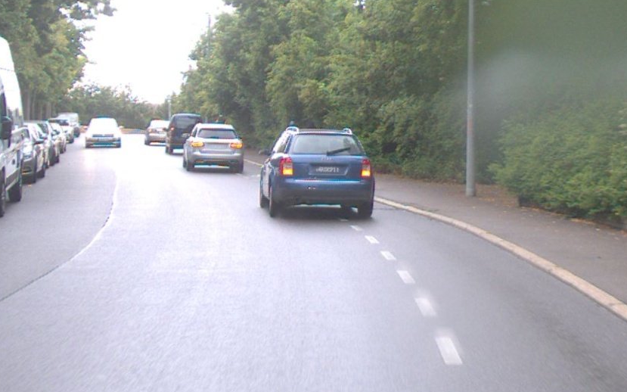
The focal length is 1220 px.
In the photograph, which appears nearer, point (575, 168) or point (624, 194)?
point (624, 194)

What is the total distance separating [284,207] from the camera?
1977 cm

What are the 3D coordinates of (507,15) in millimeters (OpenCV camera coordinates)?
(4365, -3870, 27126)

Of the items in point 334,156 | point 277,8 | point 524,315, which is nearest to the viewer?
point 524,315

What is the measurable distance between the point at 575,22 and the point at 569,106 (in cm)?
381

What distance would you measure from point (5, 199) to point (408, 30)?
57.4 feet

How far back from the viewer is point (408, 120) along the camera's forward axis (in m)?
34.9

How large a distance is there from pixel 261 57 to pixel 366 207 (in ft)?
103

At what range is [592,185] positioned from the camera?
17770mm

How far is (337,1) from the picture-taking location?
1830 inches

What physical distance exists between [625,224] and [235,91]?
47.2 m

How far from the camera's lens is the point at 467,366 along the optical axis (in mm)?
7789

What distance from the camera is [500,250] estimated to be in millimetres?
14790

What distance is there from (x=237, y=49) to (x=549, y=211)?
39071 mm

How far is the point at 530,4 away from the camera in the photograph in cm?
2887

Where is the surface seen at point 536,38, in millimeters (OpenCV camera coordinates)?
(4906, -3291, 26489)

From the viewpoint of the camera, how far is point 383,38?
38527 mm

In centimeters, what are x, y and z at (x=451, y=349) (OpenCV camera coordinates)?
(95, 100, 838)

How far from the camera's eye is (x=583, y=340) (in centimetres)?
873

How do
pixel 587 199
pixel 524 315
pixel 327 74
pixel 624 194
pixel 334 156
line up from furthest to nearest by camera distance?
pixel 327 74
pixel 334 156
pixel 587 199
pixel 624 194
pixel 524 315

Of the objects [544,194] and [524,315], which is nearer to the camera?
[524,315]

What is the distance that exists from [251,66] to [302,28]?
5.99 meters
